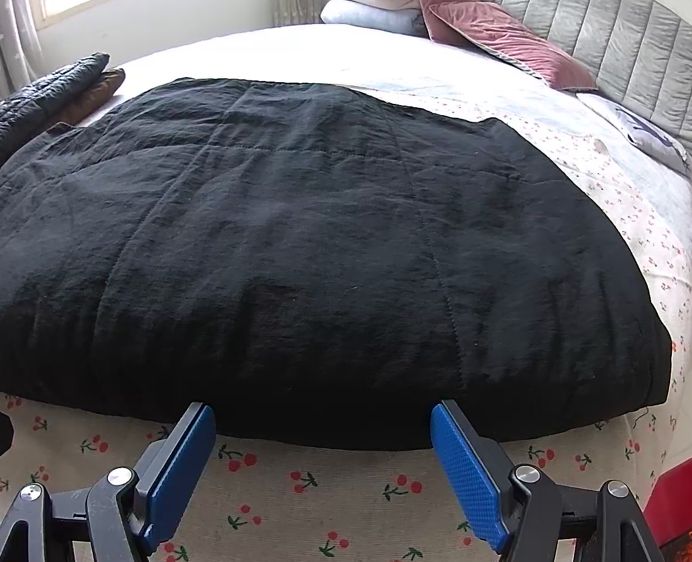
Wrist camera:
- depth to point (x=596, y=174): 40.4 cm
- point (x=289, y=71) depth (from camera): 61.0 cm
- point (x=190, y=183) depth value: 17.1 cm
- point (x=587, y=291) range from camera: 14.9 cm
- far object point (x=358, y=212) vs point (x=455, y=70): Point (x=455, y=70)
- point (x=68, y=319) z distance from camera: 10.5 cm
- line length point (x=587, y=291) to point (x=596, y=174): 39.7 cm
